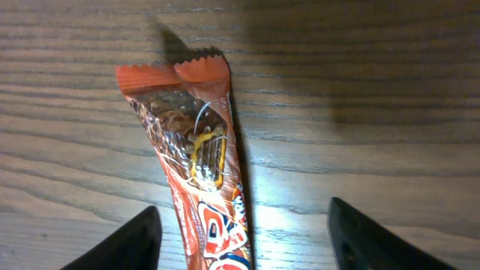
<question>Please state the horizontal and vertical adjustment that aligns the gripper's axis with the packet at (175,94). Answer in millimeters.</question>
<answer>29 mm left; 41 mm up</answer>
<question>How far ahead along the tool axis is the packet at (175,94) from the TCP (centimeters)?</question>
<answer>3.7 cm</answer>
